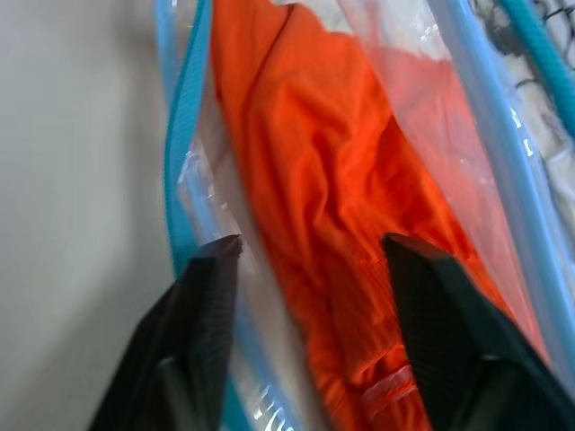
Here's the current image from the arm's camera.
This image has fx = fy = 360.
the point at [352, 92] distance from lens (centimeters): 14
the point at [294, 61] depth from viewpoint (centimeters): 14
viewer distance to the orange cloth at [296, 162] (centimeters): 12
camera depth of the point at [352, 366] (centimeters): 11
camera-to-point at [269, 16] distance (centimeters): 14
